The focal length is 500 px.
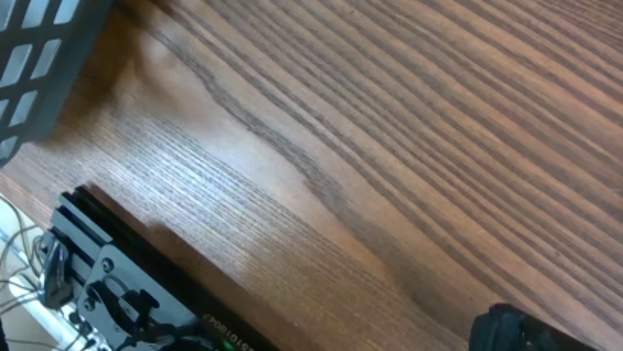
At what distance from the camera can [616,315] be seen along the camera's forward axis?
0.25 meters

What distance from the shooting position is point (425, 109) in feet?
0.81

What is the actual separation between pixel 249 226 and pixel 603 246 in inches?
6.97

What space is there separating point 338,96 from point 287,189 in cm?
6.1

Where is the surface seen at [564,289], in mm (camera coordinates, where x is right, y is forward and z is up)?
(117, 250, -53)

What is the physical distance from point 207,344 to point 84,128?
0.535 ft

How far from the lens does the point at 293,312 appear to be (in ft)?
0.99

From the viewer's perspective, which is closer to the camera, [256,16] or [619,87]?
[619,87]

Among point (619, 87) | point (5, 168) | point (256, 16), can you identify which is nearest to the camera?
point (619, 87)

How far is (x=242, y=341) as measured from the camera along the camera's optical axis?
0.962ft

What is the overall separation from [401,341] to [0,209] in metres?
1.78

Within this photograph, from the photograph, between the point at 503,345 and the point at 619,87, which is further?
the point at 619,87

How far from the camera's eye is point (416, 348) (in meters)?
0.28

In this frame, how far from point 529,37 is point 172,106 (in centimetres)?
19.1

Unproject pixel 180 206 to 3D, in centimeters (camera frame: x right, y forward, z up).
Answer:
(-8.4, 31.0, -2.0)

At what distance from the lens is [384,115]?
0.832ft

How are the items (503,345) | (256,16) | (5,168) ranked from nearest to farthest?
1. (503,345)
2. (256,16)
3. (5,168)

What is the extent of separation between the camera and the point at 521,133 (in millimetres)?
237

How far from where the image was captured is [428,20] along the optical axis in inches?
9.26

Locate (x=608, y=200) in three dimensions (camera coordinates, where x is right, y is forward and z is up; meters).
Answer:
(0.128, 0.234, -0.011)

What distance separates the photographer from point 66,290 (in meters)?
0.33

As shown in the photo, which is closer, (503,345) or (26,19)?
(503,345)

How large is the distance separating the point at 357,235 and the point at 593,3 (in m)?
0.15
